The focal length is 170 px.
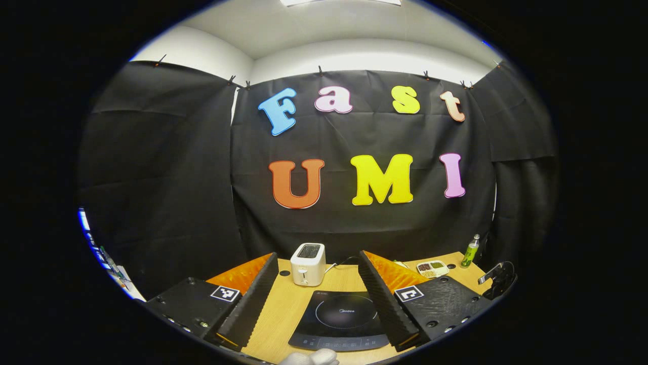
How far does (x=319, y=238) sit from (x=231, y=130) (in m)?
0.914

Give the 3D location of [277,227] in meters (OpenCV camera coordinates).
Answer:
(-0.253, 0.279, 0.869)

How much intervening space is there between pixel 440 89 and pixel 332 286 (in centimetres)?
146.5

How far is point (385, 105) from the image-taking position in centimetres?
78.5

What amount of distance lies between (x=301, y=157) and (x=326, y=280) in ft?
2.337

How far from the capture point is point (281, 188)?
2.836 feet

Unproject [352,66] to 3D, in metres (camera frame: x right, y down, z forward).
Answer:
(0.209, -0.938, 0.827)

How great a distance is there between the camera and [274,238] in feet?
2.866

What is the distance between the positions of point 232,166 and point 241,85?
69.3 centimetres

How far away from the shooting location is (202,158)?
2.202ft

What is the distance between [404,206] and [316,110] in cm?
78.0

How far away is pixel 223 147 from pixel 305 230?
718 millimetres

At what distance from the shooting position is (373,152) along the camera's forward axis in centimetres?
80.9

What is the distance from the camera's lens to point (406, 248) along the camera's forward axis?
30.46 inches

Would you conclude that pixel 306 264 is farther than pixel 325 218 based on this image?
No

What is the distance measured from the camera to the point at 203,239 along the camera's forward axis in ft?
2.072

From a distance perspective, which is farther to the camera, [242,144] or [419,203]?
[242,144]

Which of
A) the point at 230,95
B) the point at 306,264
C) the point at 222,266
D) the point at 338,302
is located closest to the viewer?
the point at 338,302

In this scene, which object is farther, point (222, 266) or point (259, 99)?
point (259, 99)

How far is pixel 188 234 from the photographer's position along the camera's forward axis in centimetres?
55.4

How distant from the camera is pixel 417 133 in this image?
0.760 m

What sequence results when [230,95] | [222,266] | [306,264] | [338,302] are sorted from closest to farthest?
1. [338,302]
2. [306,264]
3. [222,266]
4. [230,95]

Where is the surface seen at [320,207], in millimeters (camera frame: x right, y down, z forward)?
(-8, 134, 844)
